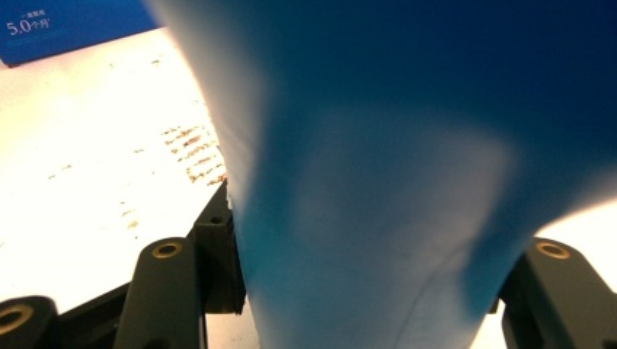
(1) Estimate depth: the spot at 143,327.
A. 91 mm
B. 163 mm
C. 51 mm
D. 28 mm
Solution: C
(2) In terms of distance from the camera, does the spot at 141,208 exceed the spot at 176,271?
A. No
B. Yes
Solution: B
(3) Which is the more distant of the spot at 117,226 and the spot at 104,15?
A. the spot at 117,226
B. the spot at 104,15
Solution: B
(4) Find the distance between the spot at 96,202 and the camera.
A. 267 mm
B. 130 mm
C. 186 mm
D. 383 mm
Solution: C
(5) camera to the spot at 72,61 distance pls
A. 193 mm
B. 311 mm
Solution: B
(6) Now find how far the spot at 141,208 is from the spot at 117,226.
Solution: 15 mm.
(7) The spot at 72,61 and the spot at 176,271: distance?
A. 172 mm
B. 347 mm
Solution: B
